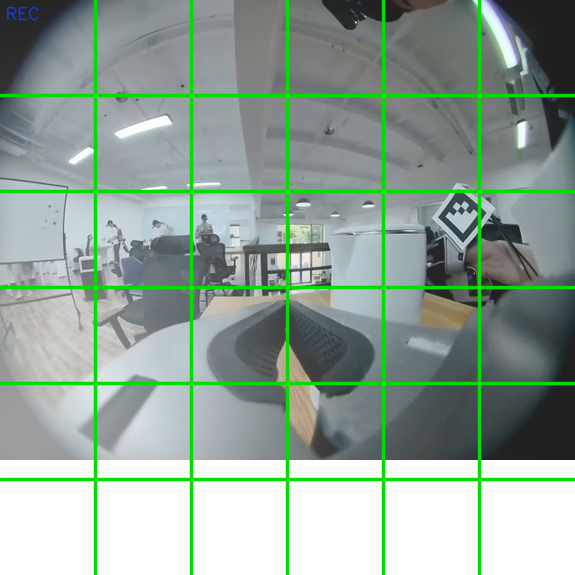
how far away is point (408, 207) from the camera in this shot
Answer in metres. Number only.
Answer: 4.32
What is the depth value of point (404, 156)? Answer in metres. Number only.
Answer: 3.42
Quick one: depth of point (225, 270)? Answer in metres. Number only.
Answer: 2.17
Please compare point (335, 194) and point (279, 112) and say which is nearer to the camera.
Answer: point (279, 112)
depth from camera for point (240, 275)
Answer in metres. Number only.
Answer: 2.54
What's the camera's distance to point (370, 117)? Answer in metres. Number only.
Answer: 2.05
